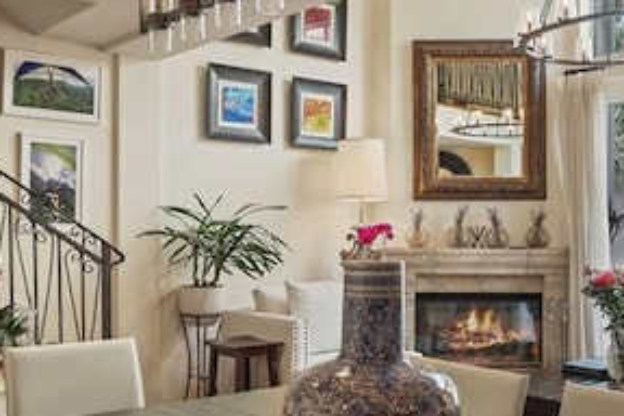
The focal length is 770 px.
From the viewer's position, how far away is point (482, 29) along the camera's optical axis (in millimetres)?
6339

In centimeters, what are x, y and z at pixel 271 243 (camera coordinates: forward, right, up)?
(600, -30, -28)

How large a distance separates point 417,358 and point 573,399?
45 cm

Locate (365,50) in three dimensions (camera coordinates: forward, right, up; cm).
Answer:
(659, 46, 133)

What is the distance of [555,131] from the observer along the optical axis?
6064 millimetres

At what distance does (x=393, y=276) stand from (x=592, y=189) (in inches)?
186

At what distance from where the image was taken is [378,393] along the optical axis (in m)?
1.44

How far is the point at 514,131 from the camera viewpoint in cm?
625

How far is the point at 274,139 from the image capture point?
608cm

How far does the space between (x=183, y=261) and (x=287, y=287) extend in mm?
745

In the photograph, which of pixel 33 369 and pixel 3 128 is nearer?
pixel 33 369

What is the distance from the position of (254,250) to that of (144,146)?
3.36 ft

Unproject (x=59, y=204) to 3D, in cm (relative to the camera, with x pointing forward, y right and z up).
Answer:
(500, -157, 2)

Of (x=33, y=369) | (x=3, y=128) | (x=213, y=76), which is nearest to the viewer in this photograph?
(x=33, y=369)

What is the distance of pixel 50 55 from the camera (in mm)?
4987

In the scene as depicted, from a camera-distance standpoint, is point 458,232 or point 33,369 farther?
point 458,232

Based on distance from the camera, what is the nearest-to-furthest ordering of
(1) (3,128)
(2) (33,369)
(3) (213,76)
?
1. (2) (33,369)
2. (1) (3,128)
3. (3) (213,76)

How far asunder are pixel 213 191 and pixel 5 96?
1.54 meters

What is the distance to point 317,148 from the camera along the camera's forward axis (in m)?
6.29

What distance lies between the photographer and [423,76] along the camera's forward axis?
6367 millimetres

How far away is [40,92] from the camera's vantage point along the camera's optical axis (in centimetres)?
496

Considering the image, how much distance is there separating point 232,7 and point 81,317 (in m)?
3.16

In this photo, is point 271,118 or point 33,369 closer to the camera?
point 33,369
